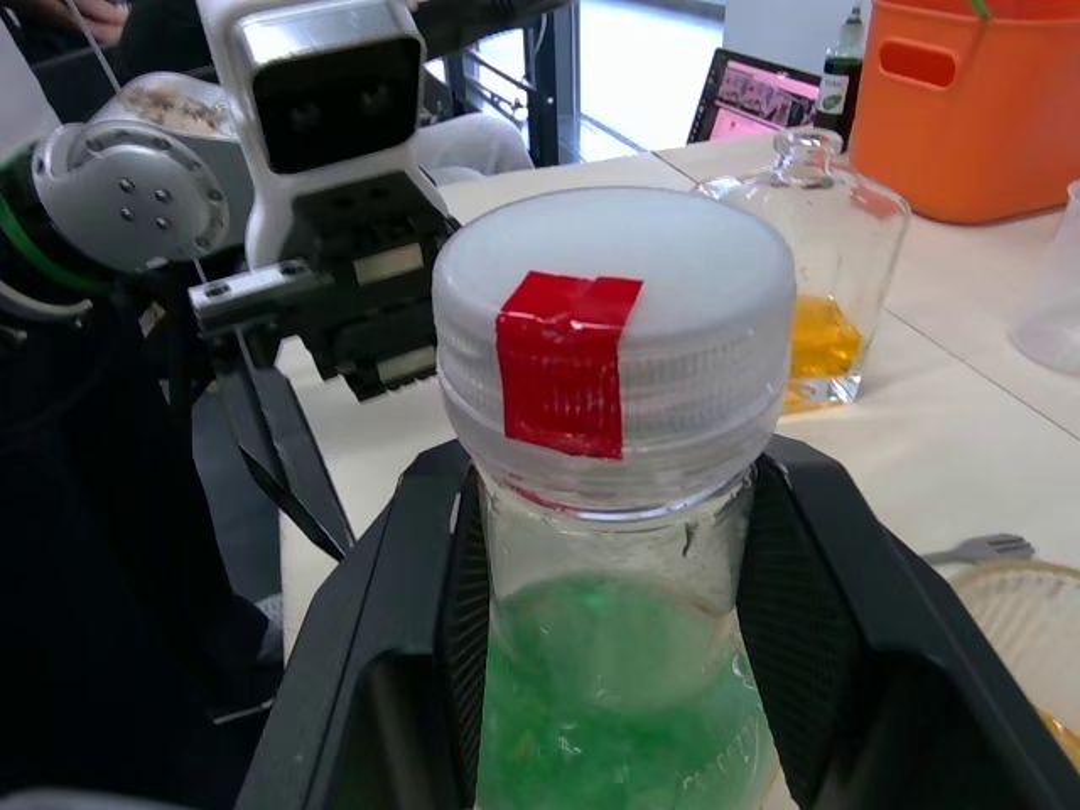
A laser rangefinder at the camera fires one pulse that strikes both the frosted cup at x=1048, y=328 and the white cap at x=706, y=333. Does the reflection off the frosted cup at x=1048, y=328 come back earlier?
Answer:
no
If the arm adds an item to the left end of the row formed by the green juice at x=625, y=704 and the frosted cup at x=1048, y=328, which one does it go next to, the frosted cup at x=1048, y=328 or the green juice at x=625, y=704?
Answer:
the green juice
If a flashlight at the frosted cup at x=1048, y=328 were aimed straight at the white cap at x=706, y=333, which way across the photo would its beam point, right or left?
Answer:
left
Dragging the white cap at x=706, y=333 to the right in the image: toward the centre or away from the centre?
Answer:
away from the centre
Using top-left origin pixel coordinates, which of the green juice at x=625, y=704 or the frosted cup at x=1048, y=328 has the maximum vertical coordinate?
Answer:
the green juice
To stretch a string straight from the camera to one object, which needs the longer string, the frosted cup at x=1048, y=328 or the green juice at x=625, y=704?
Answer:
the frosted cup
